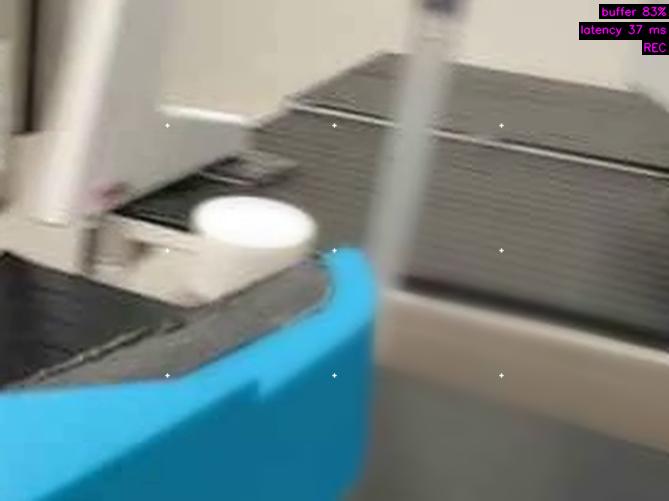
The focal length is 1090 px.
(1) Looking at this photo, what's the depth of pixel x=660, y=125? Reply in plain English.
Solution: 740 millimetres, roughly.
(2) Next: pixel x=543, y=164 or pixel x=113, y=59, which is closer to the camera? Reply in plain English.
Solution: Pixel x=113, y=59, I think.
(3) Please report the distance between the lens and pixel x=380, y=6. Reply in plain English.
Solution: Roughly 1230 millimetres from the viewpoint.
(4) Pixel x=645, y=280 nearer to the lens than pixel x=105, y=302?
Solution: No
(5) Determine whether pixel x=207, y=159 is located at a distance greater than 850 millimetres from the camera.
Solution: No
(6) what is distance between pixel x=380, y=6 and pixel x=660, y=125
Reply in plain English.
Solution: It's about 554 millimetres.
